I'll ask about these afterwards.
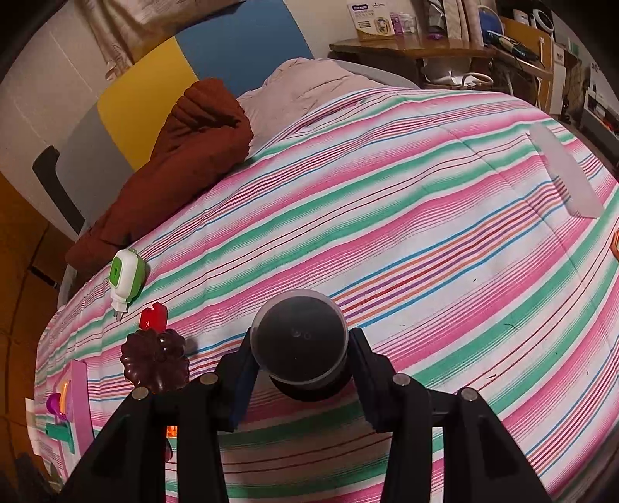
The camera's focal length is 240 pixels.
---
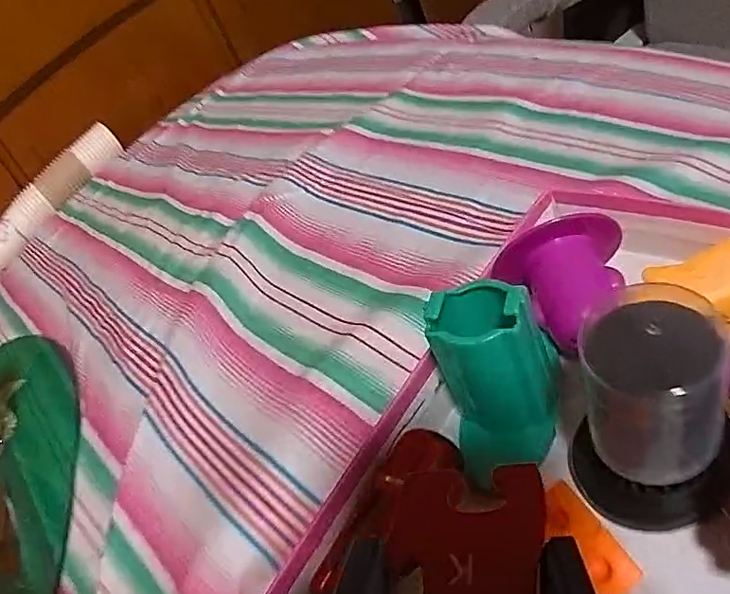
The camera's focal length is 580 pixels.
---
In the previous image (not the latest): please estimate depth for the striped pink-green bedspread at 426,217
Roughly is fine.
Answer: Its depth is about 180 mm.
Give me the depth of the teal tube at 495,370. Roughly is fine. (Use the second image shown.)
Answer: 181 mm.
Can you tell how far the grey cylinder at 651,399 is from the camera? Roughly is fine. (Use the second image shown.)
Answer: Depth: 134 mm.
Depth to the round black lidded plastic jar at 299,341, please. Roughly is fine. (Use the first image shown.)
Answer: Approximately 100 mm.
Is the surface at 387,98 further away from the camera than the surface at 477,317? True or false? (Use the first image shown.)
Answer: True.
